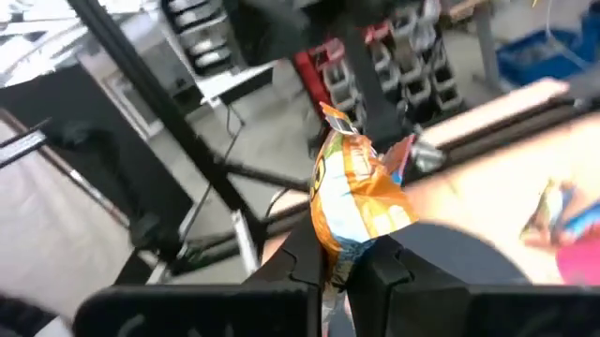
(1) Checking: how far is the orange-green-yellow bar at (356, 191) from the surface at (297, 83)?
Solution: 265 cm.
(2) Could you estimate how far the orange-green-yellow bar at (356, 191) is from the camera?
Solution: 8 cm.
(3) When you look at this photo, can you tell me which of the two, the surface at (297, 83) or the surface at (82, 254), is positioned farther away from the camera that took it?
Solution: The surface at (297, 83).
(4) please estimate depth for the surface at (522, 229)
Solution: 44 cm.
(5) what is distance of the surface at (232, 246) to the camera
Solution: 75 cm.
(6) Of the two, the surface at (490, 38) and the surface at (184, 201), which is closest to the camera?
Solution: The surface at (490, 38).
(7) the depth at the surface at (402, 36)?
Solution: 204 cm.
